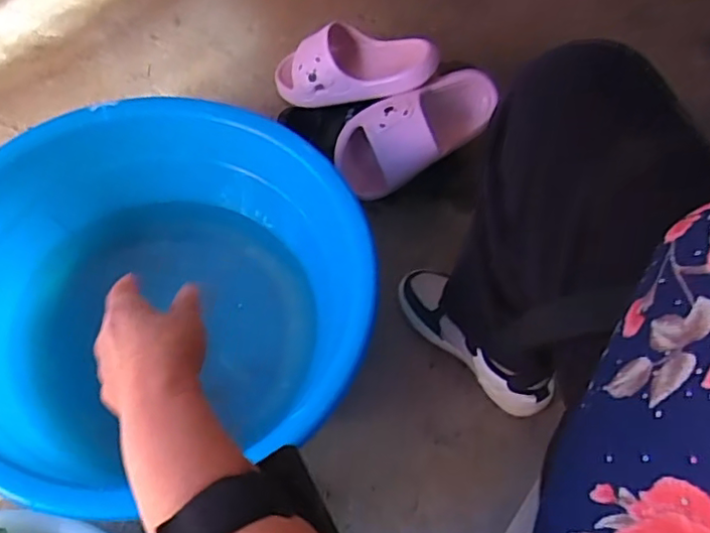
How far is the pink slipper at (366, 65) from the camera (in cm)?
86.8
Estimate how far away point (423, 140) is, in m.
0.778
